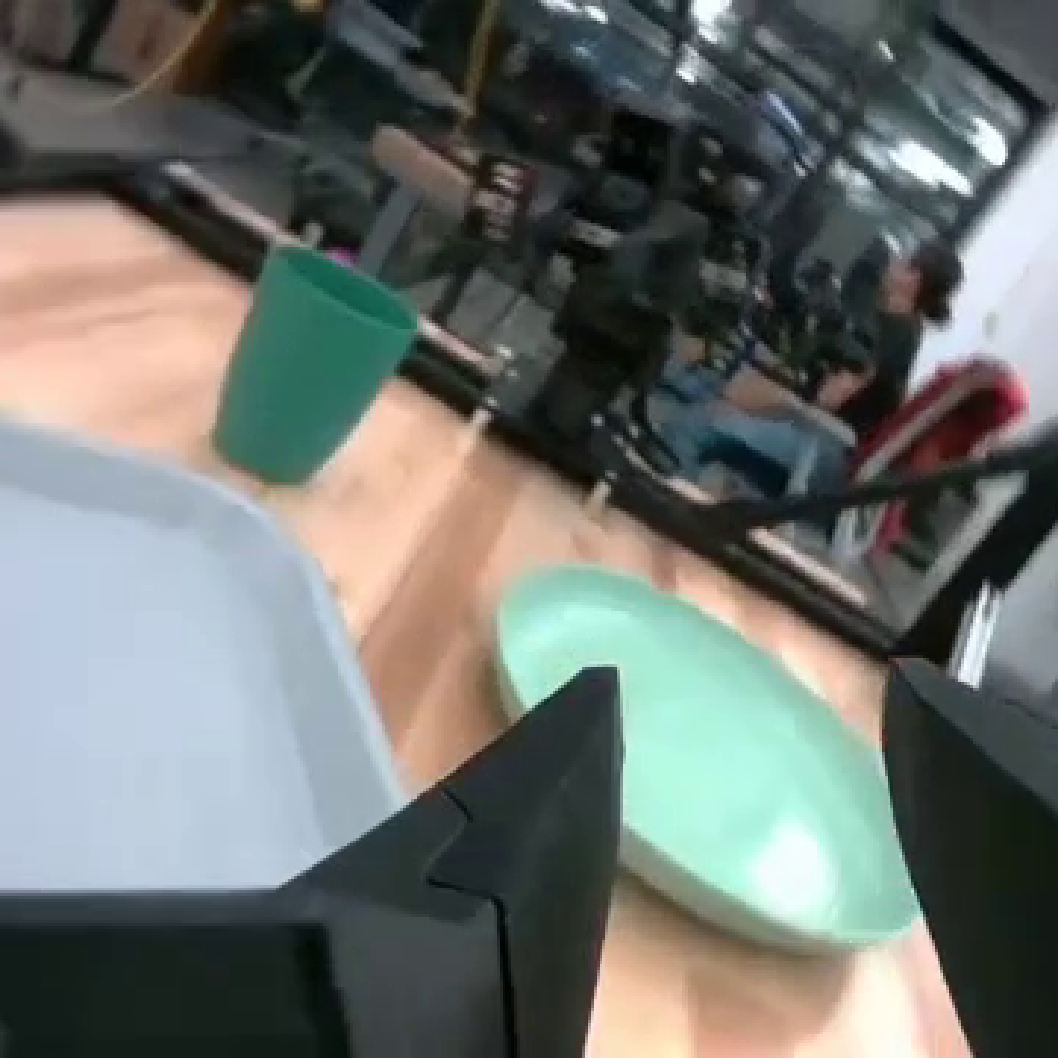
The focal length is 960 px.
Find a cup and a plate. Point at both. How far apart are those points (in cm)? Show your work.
Cup: pixel (330, 327), depth: about 43.6 cm
Plate: pixel (759, 841), depth: about 44.9 cm
Difference in the image plane: about 31.1 cm
Depth difference = 44.9 - 43.6 = 1.3 cm
Distance = sqrt(difference in the image plane^2 + depth difference^2) = sqrt(31.1^2 + 1.3^2) = 31.1 cm
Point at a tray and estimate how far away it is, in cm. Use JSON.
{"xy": [42, 695], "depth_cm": 28.9}
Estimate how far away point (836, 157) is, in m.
4.633
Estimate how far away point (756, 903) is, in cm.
40.5
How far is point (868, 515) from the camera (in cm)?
83.3
